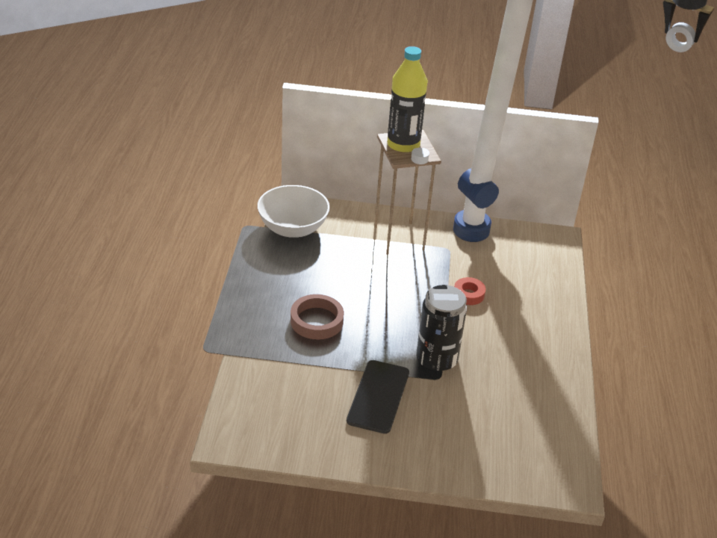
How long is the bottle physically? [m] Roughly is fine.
0.2
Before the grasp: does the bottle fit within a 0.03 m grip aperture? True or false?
false
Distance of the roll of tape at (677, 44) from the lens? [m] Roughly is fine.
2.2
